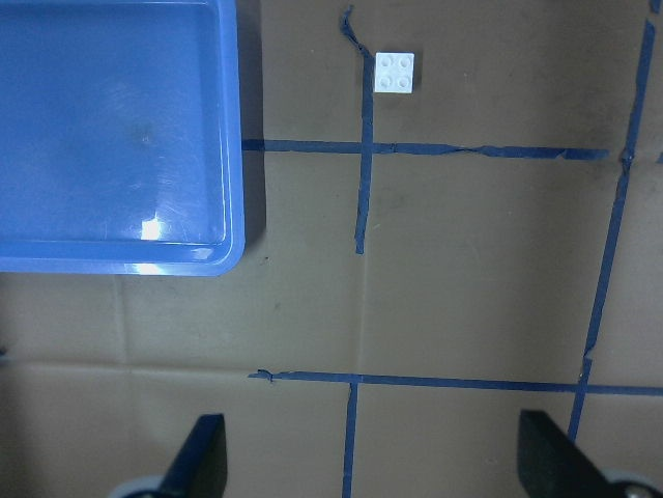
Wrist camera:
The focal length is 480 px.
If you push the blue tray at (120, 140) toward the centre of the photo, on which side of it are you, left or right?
left
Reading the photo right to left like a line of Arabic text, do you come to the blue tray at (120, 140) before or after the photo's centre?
after
